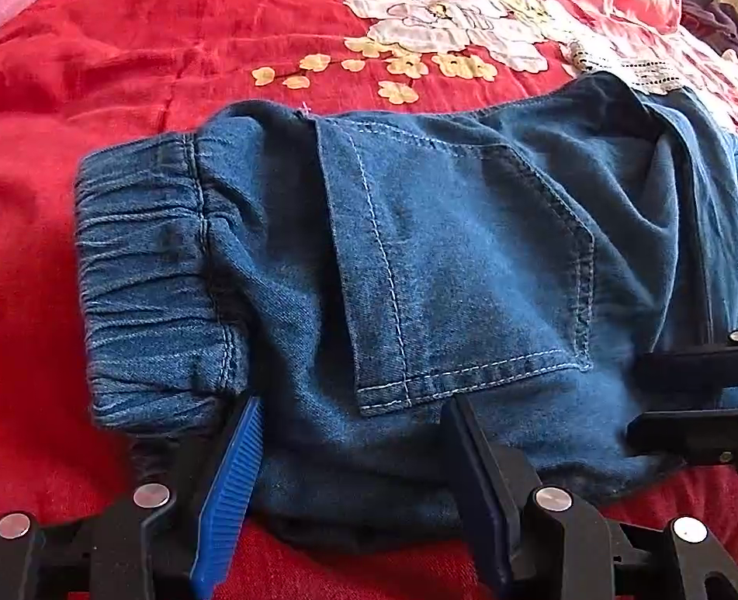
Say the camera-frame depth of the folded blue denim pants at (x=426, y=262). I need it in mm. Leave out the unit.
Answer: 138
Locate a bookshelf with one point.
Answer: No bookshelf in view.
